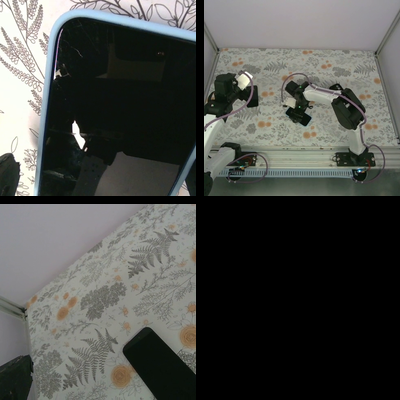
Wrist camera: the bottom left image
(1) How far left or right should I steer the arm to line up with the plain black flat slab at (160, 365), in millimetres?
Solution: 79 millimetres right
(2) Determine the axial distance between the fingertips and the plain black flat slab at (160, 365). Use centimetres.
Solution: 15.3 centimetres
